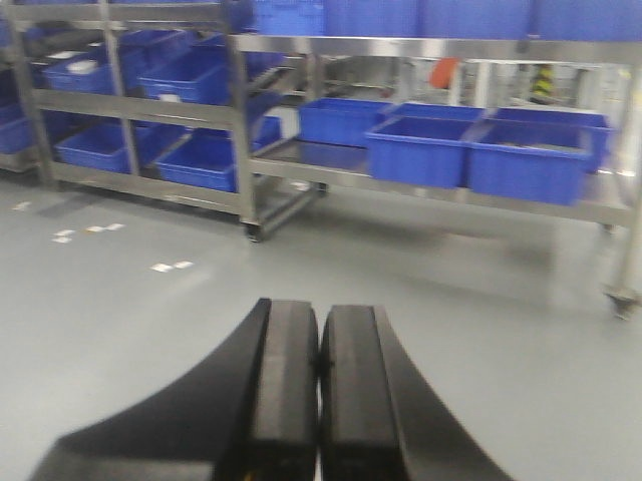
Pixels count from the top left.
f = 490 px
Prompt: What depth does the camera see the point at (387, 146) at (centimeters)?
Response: 186.5 centimeters

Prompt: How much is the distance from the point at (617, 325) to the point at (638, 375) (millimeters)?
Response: 393 millimeters

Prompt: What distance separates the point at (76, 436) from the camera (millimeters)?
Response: 63 millimeters

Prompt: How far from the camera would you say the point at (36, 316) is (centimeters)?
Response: 181.0 centimeters

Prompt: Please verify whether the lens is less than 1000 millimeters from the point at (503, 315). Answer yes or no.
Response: no

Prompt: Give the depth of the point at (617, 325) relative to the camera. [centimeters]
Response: 167.0 centimeters

